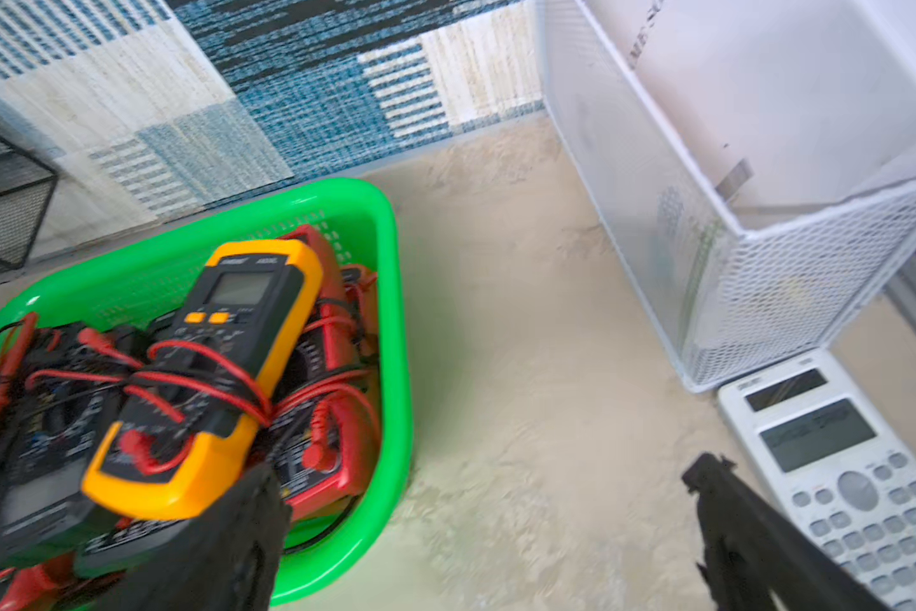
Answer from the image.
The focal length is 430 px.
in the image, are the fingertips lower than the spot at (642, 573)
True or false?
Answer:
False.
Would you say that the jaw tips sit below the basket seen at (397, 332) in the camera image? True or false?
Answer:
True.
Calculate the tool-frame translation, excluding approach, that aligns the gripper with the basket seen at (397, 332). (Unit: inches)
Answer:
Aligning the claw with the basket seen at (397, 332) in the end effector's frame takes 2.3 in to the left and 3.0 in down.
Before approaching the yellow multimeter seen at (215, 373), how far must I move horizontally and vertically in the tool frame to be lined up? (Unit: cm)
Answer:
It's 13.9 cm to the left and 6.3 cm down.
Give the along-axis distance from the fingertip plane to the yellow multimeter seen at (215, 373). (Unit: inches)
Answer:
4.1 in.
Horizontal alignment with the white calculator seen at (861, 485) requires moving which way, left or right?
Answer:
Right, I think.
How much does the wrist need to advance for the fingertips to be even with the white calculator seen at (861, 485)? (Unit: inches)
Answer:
Estimated 4.0 in.
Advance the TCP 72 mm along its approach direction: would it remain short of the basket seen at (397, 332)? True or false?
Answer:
True
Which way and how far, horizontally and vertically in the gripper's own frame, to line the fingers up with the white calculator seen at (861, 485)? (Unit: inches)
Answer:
To center the white calculator seen at (861, 485) on the tool axis, the gripper moves 8.3 in to the right and 5.2 in down.
